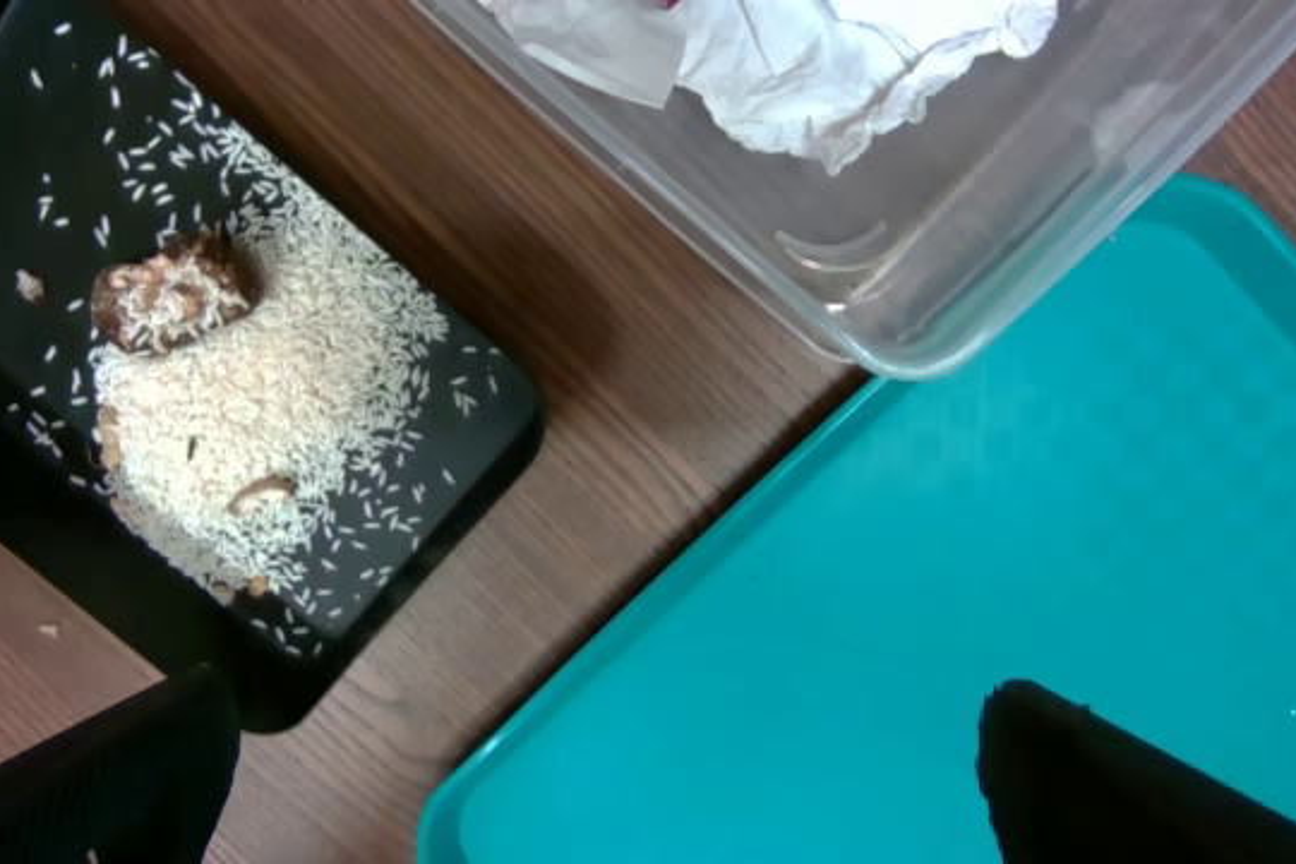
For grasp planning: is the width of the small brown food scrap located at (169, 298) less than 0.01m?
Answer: No
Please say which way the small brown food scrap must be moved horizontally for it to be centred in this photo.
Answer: Right
